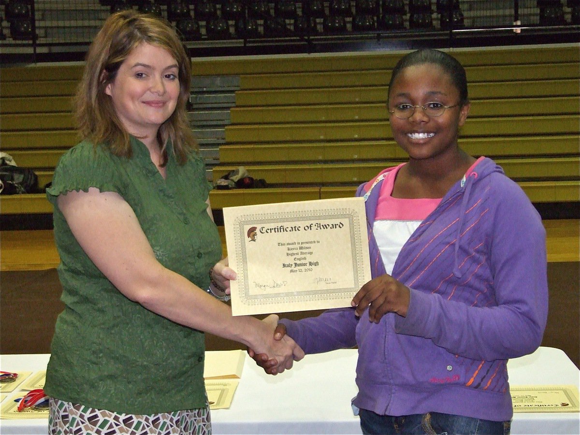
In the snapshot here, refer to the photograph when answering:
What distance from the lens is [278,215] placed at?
4.73 feet

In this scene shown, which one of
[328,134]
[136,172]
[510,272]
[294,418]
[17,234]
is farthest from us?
[328,134]

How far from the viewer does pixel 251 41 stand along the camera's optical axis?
1085cm

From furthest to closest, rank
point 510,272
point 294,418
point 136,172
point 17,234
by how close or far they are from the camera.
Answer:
point 17,234 → point 294,418 → point 136,172 → point 510,272

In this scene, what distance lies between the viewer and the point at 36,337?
14.6 ft

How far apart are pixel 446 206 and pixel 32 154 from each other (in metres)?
9.44

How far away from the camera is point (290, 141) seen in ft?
32.7

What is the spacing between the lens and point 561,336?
166 inches

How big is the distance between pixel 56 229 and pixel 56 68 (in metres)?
10.6

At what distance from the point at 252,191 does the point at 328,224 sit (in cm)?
700

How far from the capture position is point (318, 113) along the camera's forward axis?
398 inches

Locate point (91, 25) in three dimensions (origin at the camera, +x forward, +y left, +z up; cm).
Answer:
(1127, 330, 320)

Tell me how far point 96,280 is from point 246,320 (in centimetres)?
35

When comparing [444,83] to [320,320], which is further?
[320,320]

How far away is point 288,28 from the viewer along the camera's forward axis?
10.1 metres

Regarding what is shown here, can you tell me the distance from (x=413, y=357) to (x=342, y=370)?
0.84 m

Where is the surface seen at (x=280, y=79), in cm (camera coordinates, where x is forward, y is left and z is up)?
(1055, 15, 215)

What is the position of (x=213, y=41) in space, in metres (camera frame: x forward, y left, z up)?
(11.06, 1.24, 2.88)

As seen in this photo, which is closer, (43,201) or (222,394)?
(222,394)

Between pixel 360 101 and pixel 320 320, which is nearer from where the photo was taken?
pixel 320 320

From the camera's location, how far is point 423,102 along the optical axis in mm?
1345

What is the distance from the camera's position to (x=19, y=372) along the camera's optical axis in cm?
220

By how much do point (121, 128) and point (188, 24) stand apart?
924 centimetres
